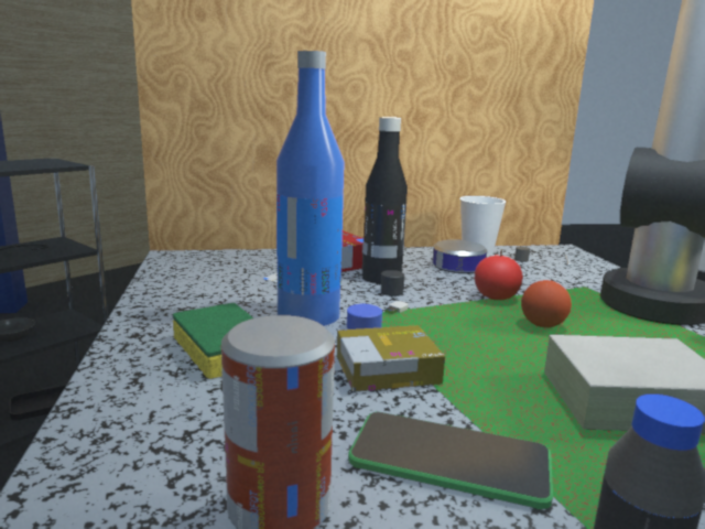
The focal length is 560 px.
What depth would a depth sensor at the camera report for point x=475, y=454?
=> Approx. 408 millimetres
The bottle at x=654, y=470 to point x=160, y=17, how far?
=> Approx. 909 millimetres
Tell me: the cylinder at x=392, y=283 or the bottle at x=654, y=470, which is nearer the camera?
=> The bottle
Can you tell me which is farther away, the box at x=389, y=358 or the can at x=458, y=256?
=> The can
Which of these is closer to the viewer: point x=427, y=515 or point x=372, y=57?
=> Point x=427, y=515
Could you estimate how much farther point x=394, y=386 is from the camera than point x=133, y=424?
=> Approx. 68 millimetres
